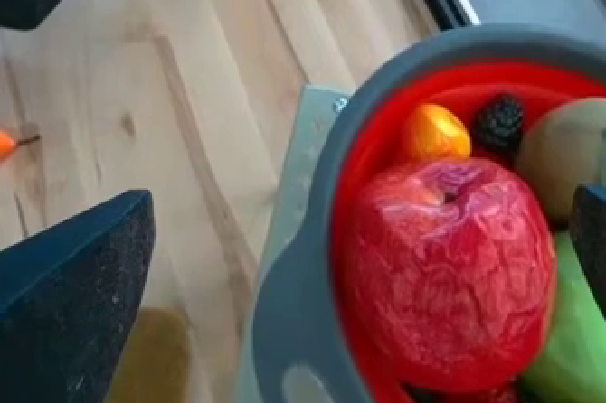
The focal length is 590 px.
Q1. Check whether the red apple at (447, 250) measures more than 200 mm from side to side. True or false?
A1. False.

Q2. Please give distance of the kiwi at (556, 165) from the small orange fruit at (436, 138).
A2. 5 cm.

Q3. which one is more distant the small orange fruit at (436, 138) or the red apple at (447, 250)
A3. The small orange fruit.

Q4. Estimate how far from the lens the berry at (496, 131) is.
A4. 26 cm.

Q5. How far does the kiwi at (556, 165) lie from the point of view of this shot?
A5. 24 cm.

